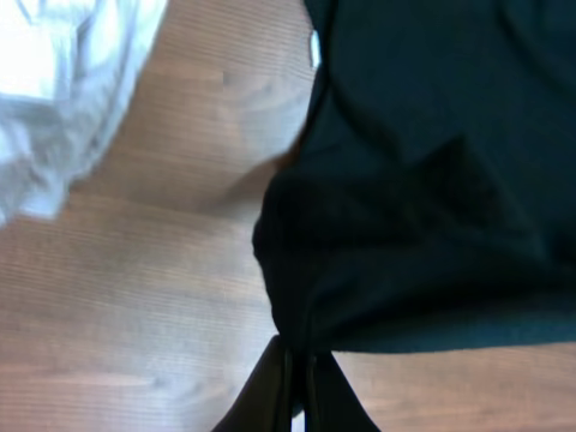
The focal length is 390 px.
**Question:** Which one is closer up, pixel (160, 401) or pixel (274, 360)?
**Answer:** pixel (274, 360)

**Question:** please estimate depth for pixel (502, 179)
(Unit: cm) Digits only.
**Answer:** 35.2

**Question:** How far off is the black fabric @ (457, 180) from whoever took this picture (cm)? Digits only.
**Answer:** 34.8

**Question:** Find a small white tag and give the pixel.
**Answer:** (315, 48)

